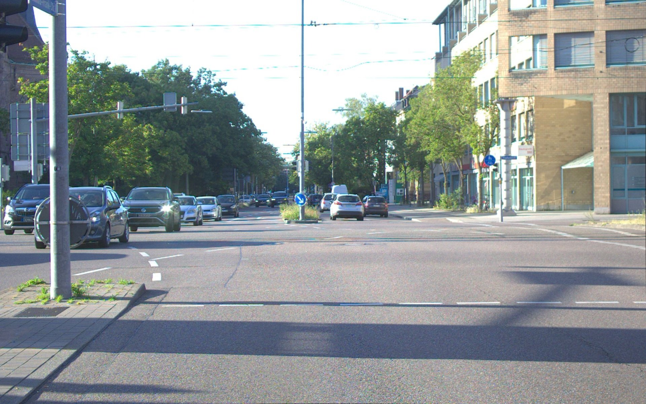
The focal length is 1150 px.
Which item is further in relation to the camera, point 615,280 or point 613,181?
point 613,181

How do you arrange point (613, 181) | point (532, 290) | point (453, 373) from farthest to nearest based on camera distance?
point (613, 181) → point (532, 290) → point (453, 373)

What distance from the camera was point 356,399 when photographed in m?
8.01

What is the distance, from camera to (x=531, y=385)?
8593 millimetres

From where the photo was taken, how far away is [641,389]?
27.4 ft

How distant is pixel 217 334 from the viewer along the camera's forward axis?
11.2 metres

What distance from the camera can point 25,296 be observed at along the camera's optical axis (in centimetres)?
1443

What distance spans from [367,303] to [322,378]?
16.6ft

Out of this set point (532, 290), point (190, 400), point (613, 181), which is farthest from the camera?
point (613, 181)

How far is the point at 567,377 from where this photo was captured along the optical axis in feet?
28.9

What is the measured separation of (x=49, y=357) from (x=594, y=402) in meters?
4.61

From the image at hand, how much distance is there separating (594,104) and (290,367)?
70060 mm

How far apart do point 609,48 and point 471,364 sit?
58.3 metres

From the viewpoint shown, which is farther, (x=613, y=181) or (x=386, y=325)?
(x=613, y=181)

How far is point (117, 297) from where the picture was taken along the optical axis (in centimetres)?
1428

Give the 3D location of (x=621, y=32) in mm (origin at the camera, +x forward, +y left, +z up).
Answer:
(64895, -16915, 9249)

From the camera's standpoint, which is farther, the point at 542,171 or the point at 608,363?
the point at 542,171

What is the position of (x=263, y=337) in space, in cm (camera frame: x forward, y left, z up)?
(1109, 55, -133)

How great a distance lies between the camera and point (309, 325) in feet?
39.0

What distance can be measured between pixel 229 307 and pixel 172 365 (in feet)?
13.6

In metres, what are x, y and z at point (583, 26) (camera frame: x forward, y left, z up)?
(65.40, -14.93, 9.67)

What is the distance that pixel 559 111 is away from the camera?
7652cm

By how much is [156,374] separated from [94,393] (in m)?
0.78
